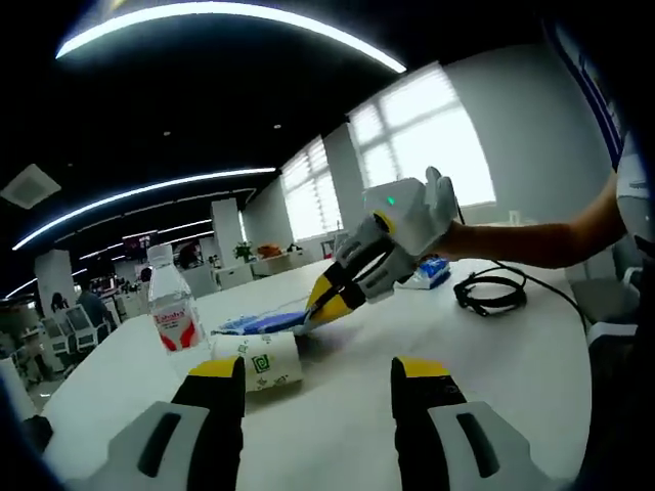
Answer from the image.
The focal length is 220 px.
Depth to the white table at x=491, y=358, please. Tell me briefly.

Depth: 15 cm.

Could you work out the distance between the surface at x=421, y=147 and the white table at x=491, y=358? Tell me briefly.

About 274 cm apart.

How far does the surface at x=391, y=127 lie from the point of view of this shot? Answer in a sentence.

That's 247 cm.

